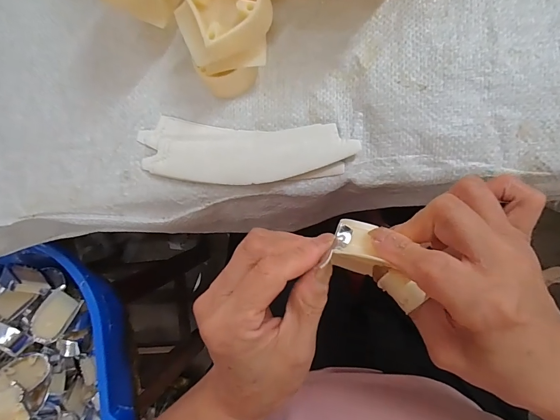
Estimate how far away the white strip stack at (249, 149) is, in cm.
26.0
